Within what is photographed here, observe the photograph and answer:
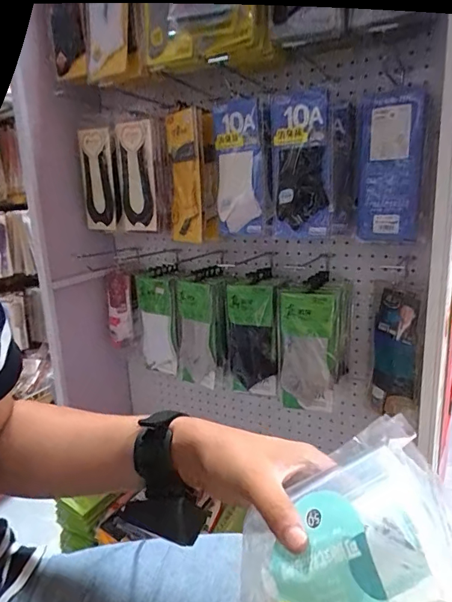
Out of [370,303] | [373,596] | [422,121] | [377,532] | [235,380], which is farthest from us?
[235,380]

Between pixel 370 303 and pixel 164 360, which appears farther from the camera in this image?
pixel 164 360

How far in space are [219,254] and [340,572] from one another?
845 mm

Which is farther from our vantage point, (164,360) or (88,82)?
(164,360)

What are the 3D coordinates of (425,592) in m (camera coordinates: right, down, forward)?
(0.103, 0.150, 0.224)

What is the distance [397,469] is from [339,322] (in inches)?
22.05

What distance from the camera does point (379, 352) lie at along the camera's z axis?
2.763ft

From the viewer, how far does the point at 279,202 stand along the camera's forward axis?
30.39 inches

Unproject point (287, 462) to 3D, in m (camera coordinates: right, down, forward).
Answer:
(0.045, 0.120, 0.321)

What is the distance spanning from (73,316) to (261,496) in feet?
3.362

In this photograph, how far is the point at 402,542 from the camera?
0.244m

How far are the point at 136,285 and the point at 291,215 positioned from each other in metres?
0.460

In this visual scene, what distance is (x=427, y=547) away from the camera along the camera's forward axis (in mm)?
236

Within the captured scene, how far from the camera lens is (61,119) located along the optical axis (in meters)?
0.963

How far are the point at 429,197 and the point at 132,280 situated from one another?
2.248ft

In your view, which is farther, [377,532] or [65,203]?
[65,203]

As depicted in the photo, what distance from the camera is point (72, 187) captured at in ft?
3.384

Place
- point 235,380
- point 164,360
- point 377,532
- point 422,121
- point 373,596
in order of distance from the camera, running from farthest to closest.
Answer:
point 164,360, point 235,380, point 422,121, point 377,532, point 373,596

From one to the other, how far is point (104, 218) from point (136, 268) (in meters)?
0.140

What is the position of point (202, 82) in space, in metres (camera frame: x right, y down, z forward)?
(-0.047, -0.441, 0.876)

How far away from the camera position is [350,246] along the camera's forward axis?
85.2 cm

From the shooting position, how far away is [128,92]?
0.919 meters

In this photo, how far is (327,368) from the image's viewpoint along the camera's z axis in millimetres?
841
